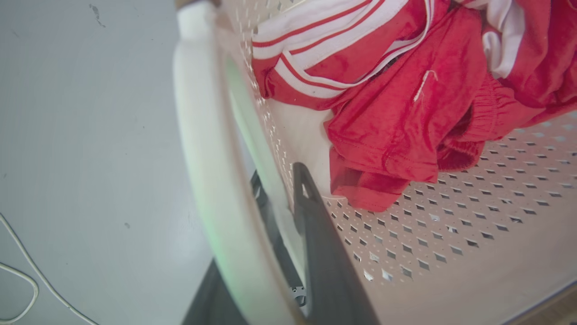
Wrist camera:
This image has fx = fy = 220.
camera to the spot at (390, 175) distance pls Approximately 212 mm.
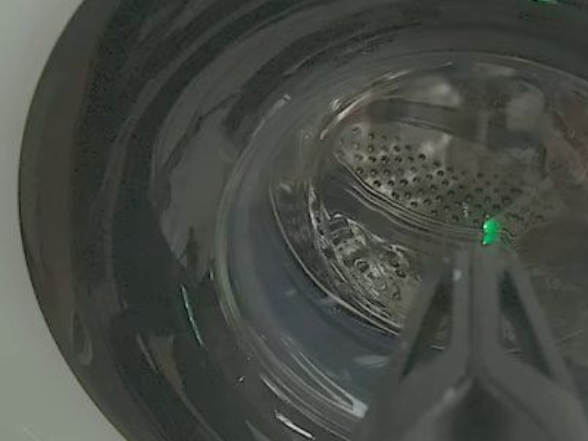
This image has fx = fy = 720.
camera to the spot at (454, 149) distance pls Approximately 439 mm.
